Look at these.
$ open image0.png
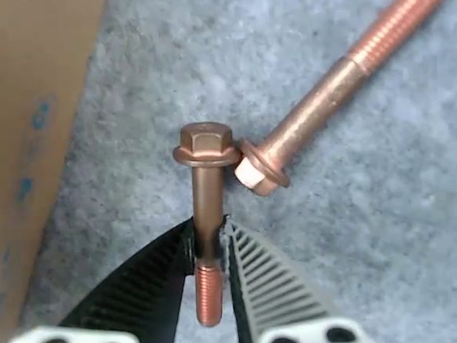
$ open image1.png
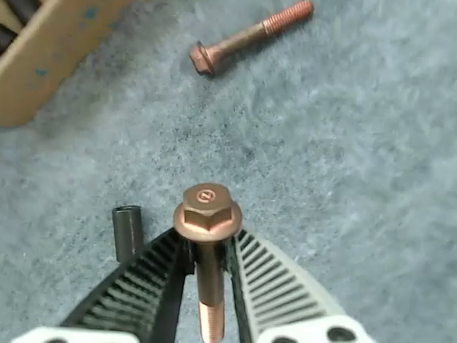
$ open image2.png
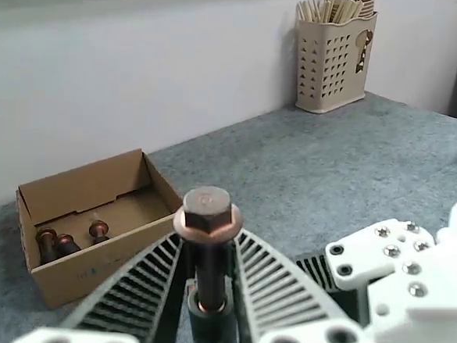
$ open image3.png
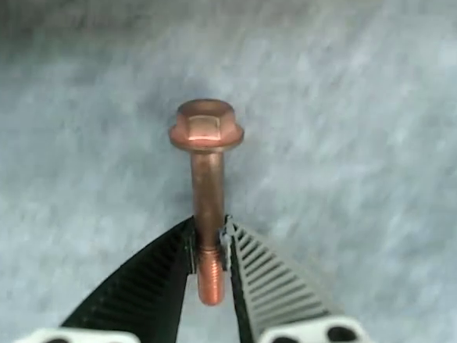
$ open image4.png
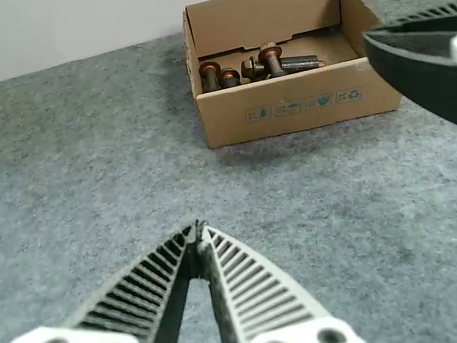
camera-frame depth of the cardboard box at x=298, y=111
26.7 centimetres
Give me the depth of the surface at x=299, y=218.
22.9 centimetres
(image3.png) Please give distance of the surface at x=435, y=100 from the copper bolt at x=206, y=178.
7.2 centimetres
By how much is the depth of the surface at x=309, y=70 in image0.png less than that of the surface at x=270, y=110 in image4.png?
15.5 centimetres
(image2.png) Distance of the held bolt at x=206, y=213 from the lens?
10.8 centimetres
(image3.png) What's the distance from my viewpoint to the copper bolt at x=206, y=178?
10.8 centimetres
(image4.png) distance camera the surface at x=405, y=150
25.3 centimetres
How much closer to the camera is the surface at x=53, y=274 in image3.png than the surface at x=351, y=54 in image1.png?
5.6 centimetres
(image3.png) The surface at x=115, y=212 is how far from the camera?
13.2 centimetres
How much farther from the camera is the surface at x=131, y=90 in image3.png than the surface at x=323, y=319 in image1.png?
2.8 centimetres
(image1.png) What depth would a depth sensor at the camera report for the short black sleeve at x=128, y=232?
21.9 centimetres
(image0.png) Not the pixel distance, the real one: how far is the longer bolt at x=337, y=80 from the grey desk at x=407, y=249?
6.9 centimetres
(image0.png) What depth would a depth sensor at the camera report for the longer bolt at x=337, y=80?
10.0 centimetres
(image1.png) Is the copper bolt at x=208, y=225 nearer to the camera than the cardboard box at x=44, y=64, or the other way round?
the copper bolt
